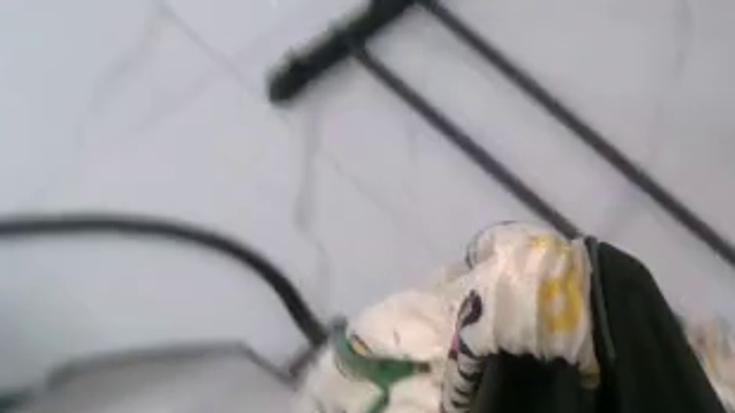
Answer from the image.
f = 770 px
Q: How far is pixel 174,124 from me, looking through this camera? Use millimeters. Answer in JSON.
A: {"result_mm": 1107}
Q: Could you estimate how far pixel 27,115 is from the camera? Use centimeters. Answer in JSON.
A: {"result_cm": 110.6}
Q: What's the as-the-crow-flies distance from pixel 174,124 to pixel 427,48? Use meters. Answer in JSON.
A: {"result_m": 0.376}
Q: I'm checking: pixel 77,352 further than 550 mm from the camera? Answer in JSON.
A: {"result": true}
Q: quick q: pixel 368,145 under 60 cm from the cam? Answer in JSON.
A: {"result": false}
